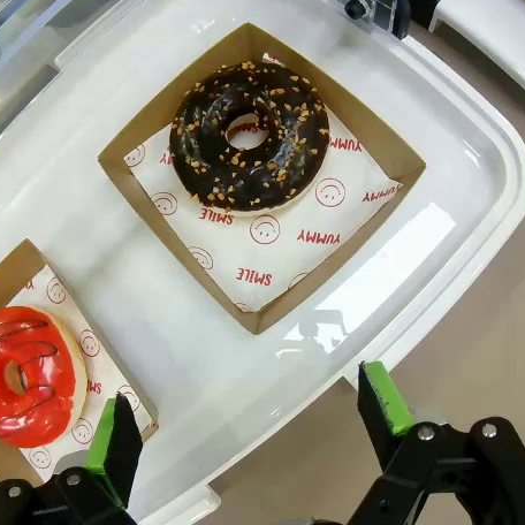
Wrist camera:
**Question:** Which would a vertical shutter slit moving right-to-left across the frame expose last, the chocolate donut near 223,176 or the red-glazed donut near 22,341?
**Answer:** the red-glazed donut

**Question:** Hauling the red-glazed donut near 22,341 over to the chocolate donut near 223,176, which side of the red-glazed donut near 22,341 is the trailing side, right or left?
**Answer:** left

